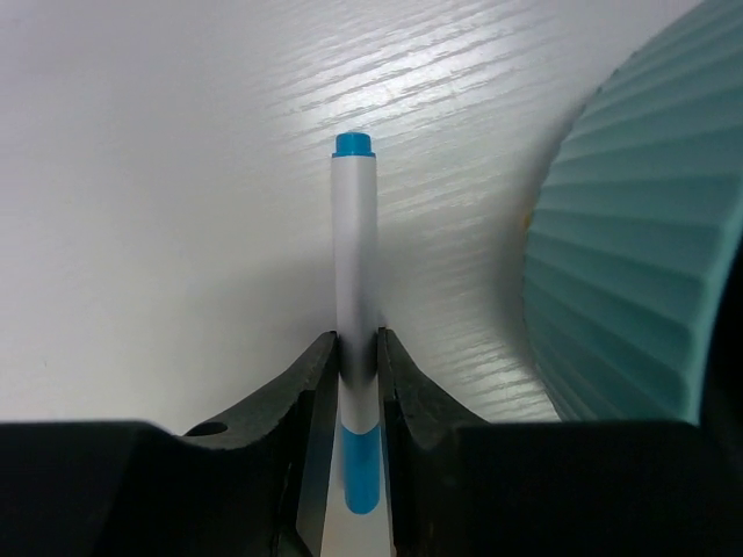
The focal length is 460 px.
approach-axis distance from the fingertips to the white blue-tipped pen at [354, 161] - 3.2 centimeters
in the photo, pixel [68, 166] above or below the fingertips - above
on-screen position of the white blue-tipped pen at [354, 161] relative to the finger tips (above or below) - above
